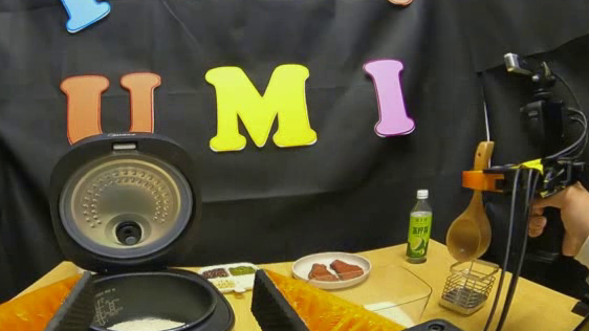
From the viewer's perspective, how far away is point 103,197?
403 mm

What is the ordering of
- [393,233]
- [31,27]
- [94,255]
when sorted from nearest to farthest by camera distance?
[94,255] → [31,27] → [393,233]

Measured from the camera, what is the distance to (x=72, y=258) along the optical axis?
40.0cm

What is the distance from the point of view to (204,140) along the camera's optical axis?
982 mm

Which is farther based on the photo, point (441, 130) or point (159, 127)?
point (441, 130)

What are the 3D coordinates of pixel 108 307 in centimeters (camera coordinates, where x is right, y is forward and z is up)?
(-26.1, 41.2, -26.0)

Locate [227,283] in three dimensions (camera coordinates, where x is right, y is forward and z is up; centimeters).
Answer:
(-13.9, 74.2, -32.1)

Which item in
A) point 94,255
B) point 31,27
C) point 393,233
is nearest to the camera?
point 94,255

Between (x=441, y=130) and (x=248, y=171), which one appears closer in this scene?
(x=248, y=171)

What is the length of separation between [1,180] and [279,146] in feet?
2.969

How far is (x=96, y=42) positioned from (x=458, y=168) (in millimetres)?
1361

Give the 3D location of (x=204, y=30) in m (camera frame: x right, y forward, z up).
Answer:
(-0.267, 0.960, 0.490)

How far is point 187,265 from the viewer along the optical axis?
37.61 inches

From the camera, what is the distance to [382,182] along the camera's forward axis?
1.131 metres

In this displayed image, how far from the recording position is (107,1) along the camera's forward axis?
83.5cm

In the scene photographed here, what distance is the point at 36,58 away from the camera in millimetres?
764

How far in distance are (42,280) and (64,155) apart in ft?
1.780

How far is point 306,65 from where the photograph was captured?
1.078 meters

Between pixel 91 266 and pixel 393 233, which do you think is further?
pixel 393 233

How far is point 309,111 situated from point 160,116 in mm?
476

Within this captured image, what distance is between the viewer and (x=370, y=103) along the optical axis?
110.8 centimetres

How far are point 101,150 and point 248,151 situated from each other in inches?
26.39

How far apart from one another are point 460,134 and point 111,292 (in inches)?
48.04
